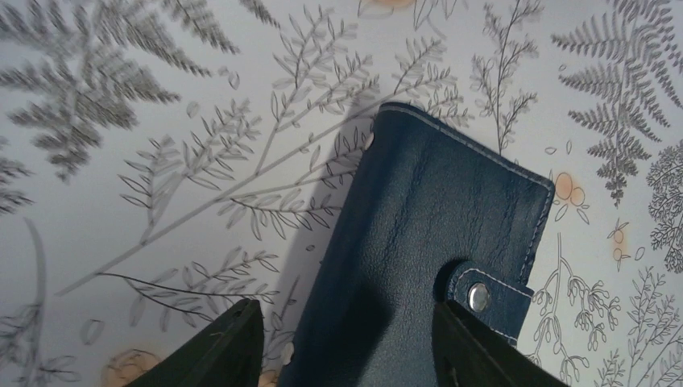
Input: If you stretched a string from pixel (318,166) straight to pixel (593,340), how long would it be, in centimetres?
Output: 15.4cm.
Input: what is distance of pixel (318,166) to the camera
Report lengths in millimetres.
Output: 124mm.
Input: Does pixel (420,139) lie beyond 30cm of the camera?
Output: No.
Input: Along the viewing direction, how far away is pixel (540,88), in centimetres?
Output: 16.2cm.
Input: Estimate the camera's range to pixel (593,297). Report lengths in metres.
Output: 0.165m.
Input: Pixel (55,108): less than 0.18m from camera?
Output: Yes.
